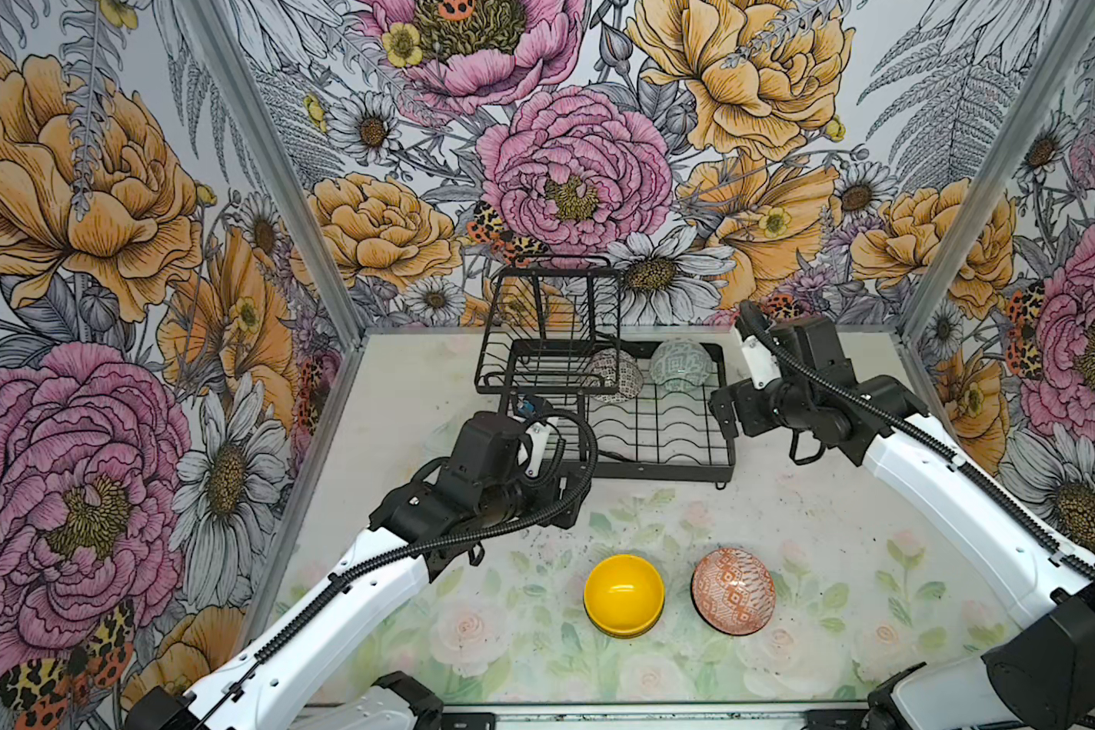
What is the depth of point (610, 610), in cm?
83.1
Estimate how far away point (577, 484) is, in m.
0.693
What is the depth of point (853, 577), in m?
0.902
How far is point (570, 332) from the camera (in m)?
0.968
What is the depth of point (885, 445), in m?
0.523
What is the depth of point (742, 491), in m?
0.999
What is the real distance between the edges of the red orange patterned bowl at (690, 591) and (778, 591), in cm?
12.4
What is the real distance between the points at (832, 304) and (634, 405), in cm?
50.0
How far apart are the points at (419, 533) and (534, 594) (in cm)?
41.1
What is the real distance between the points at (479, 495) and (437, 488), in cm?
4.8
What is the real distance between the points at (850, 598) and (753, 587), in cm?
15.5
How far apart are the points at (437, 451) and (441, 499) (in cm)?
51.9
